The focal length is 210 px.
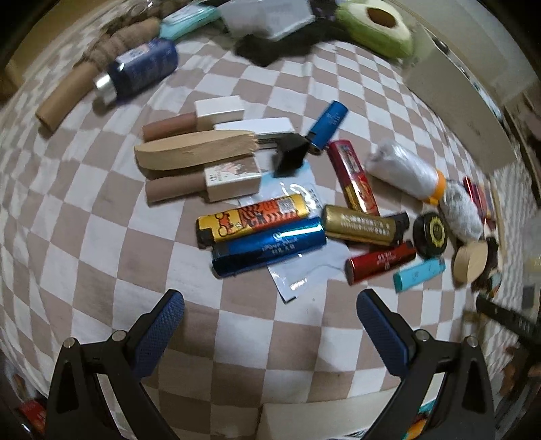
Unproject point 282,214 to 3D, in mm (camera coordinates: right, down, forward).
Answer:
(10, -12, 143)

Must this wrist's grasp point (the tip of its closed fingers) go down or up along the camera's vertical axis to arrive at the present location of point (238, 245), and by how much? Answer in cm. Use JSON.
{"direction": "up", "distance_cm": 2.6}

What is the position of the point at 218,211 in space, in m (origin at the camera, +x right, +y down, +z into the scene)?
(-0.037, -0.015, 0.150)

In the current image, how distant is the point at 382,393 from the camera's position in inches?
5.14

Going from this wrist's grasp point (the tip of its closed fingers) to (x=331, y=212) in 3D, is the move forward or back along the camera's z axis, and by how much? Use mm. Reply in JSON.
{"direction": "forward", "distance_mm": 19}

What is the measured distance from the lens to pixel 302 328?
0.142 metres

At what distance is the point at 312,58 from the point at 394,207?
23.7 centimetres

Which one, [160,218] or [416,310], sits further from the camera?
[416,310]

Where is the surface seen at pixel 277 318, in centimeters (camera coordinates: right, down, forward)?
(0.7, 6.2, 14.0)

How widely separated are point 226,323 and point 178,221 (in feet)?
0.261

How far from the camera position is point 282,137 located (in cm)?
15.7

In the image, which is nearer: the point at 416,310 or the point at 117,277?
the point at 117,277

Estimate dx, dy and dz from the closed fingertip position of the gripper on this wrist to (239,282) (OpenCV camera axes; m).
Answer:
(-0.020, 0.000, 0.010)

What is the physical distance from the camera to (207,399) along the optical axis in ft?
0.365

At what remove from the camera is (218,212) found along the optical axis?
150 millimetres

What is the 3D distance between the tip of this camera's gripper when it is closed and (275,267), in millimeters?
20

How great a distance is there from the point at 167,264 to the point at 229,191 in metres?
0.068

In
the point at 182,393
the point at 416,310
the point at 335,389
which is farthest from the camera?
the point at 416,310

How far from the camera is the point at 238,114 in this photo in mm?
147

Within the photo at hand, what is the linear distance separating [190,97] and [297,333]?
0.234 metres

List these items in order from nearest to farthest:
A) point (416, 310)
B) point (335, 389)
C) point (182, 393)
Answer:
1. point (182, 393)
2. point (335, 389)
3. point (416, 310)

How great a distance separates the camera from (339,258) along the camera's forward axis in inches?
6.25

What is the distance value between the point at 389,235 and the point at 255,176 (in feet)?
0.390

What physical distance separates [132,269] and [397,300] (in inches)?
8.82

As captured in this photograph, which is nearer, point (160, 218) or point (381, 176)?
point (160, 218)

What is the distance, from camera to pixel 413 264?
173mm

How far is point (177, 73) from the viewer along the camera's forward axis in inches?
6.66
